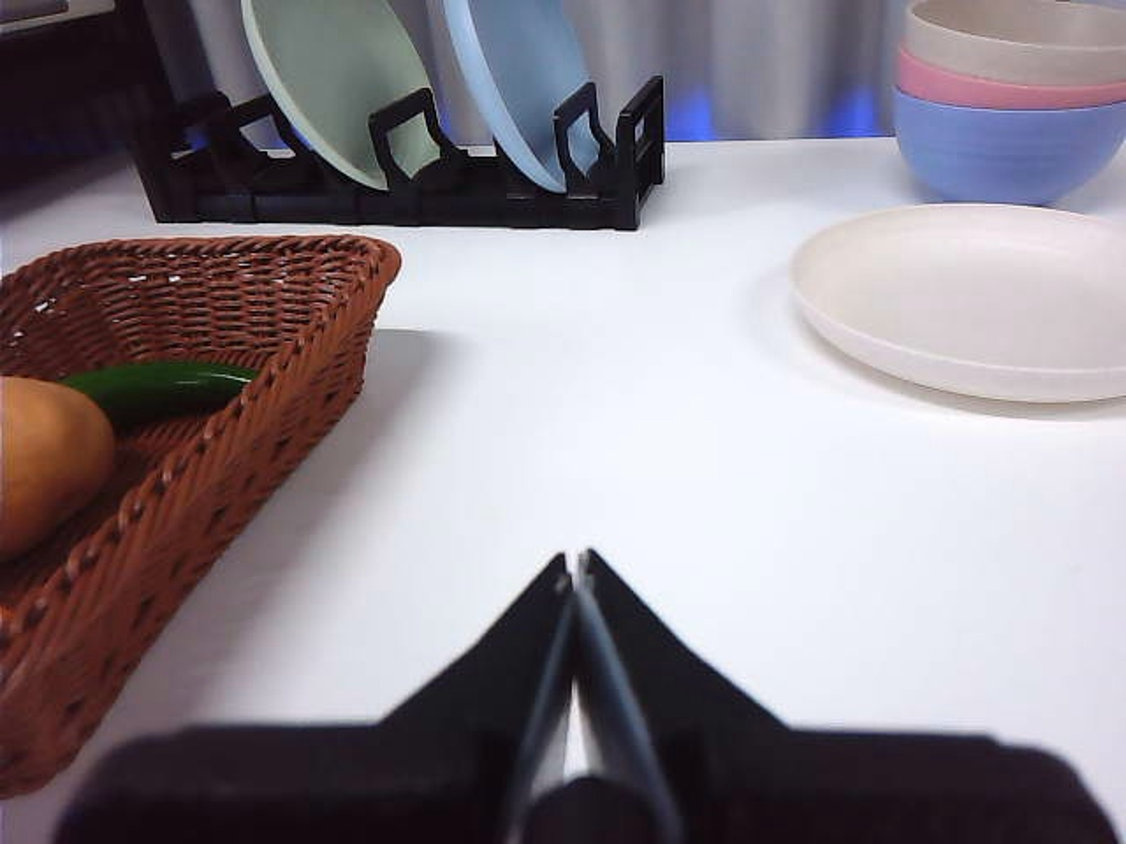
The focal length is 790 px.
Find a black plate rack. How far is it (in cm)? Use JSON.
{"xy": [220, 180], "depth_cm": 62.6}
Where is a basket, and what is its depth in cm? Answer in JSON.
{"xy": [278, 306], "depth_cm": 39.8}
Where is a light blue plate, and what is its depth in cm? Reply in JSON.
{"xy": [518, 48], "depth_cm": 57.9}
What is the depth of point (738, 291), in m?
0.461
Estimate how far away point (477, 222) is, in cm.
58.3
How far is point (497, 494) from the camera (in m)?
0.318
